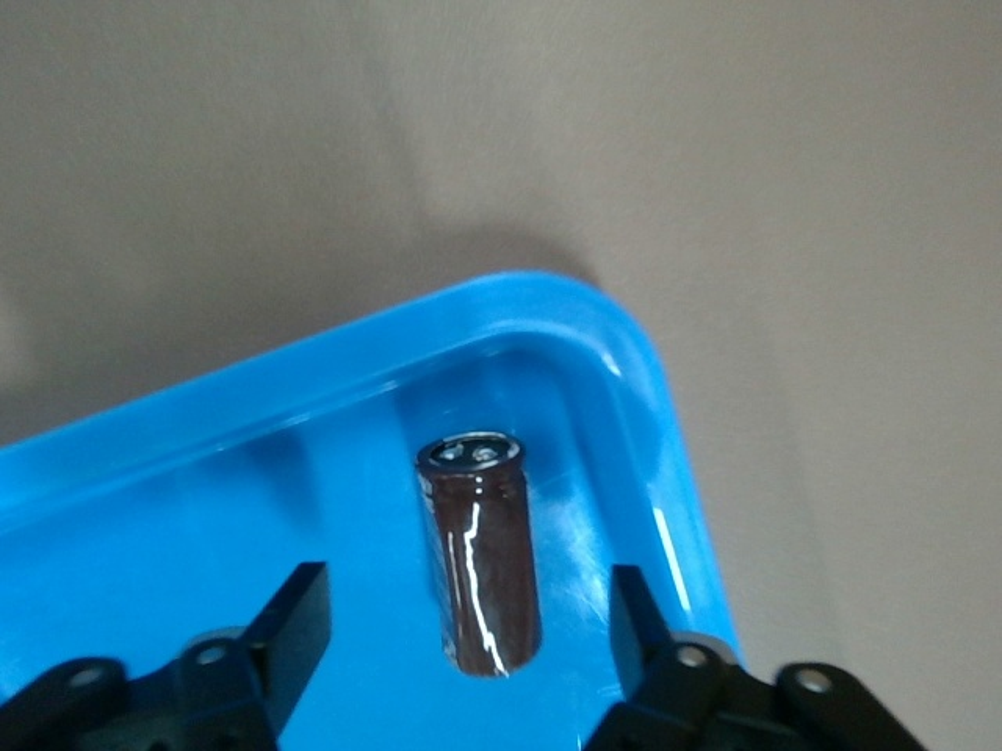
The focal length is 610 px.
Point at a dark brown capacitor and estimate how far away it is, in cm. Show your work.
Location: (478, 565)
Edges: (467, 434), (492, 677)
Size in pixels = √((492 - 467)² + (677 - 434)²) = 244 px
Actual size ≈ 6.8 cm
Distance from the camera = focal length · actual size / size in pixels = 610 · 6.8 / 244 = 17.0 cm
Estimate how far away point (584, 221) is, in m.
0.163
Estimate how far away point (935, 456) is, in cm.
19.1
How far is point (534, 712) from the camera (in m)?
0.201
